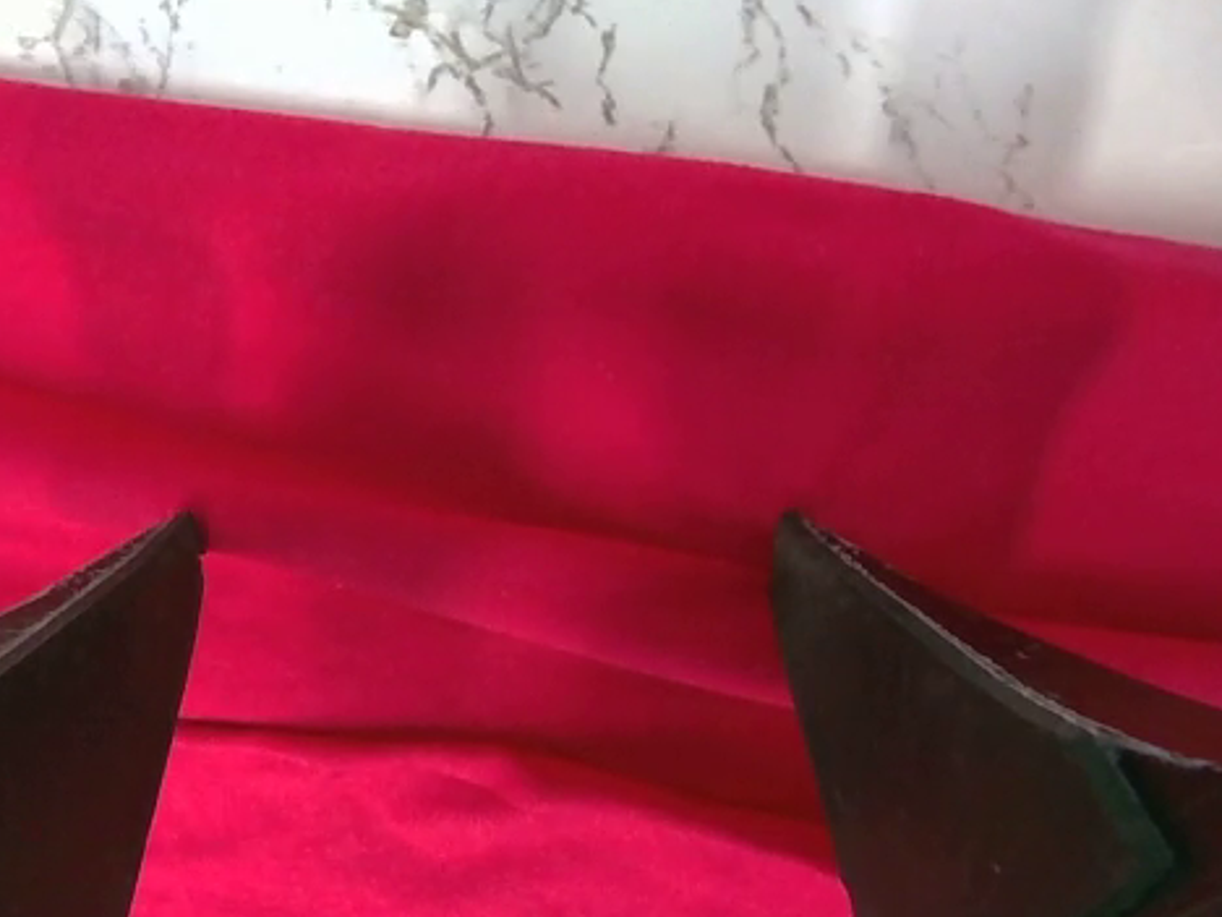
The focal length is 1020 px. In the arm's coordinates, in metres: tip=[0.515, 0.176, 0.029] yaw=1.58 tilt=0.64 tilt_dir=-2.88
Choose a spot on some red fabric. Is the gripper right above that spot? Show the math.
Red fabric: pixel (492, 403)
Where the gripper would land: (484, 544)
Error right in the image ~ 0.001 m
Error up in the image ~ 0.021 m
Image right, in the arm's axes = (cos(yaw), sin(yaw)) = (cos(1.58), sin(1.58)) = (-0.009, 1.000)
Image up, in the arm's axes = (-sin(yaw), cos(yaw)) = (-1.000, -0.009)
Move = error right * image right + error up * image up = 0.001 * (-0.009, 1.000) + 0.021 * (-1.000, -0.009) = (-0.021, 0.001) m
Goal = tip + move = (0.515, 0.176) + (-0.021, 0.001) = (0.494, 0.177) m
Distance to move = sqrt((-0.021)**2 + 0.001**2) = 0.021 m
Lined up (within 0.02 m)? 0.021 >= 0.02, so no
